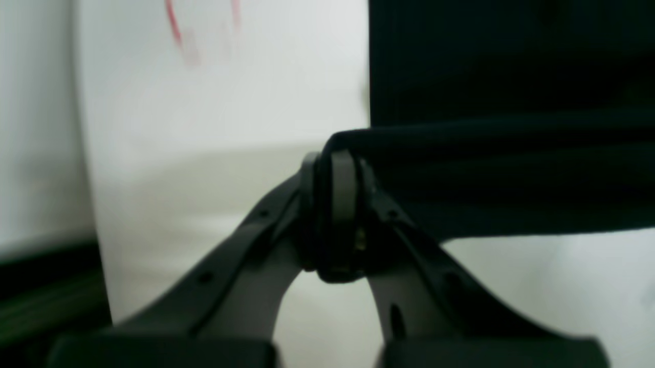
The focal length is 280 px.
(1) Which is farther away in this picture, the surface at (183, 247) or the surface at (517, 17)?
Solution: surface at (183, 247)
(2) what is distance of the surface at (476, 65) to the camera
I need it in metres.
Solution: 0.207
(3) Compute the norm of the vector from the surface at (476, 65) to the surface at (183, 247). I need it in metres.
Solution: 0.310
(4) Find the depth of the surface at (583, 262). I need it in metres.
Solution: 0.197
(5) Any idea how far the surface at (583, 262) is from the surface at (363, 35)? I need it in metres.
Solution: 0.237
(6) What's the camera depth reading for the surface at (573, 280)? I need it in metres.
Solution: 0.200
(7) Can you measure the surface at (573, 280) to the surface at (517, 17)? I need it in metres.
Solution: 0.196
(8) Please tell me the depth of the surface at (363, 35) as seen from the camera. I need it in metres.
Solution: 0.221
